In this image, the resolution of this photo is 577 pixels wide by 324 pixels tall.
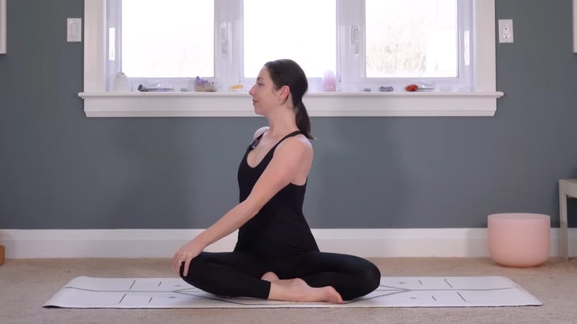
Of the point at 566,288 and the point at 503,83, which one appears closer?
the point at 566,288

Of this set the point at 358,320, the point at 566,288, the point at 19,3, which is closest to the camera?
the point at 358,320

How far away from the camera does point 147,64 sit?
391 centimetres

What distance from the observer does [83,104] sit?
378 centimetres

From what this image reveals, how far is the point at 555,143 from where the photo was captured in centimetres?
381

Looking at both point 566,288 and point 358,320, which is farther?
point 566,288

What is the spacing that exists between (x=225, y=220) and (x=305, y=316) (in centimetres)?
40

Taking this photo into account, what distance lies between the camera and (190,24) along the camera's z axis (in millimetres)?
3887

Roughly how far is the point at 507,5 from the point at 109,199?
215 cm

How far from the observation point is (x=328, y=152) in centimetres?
380

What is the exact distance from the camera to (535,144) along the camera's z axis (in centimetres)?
381

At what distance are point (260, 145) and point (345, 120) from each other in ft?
3.47

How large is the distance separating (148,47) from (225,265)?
1.62m

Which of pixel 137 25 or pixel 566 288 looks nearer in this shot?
pixel 566 288

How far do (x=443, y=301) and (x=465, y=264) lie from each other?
3.14 feet

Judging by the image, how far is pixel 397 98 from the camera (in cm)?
378

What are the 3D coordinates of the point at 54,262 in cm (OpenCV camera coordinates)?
(-108, 47, 363)

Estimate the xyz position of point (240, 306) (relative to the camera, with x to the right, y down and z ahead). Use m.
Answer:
(-0.16, 0.47, 2.57)

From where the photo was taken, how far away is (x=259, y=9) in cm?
388

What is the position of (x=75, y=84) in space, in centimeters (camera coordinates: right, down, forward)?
(-103, -37, 379)

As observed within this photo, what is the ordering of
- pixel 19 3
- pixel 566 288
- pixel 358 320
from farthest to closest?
pixel 19 3 > pixel 566 288 > pixel 358 320

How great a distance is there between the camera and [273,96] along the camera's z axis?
2.75 meters

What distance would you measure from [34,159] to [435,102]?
1961 mm
